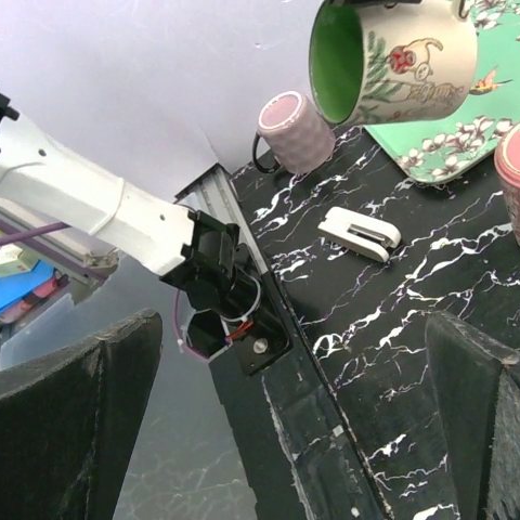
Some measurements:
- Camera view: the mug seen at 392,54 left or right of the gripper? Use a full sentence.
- In the photo, the mug seen at 392,54 is found to the right of the gripper.
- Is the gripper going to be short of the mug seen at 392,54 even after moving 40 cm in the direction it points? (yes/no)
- No
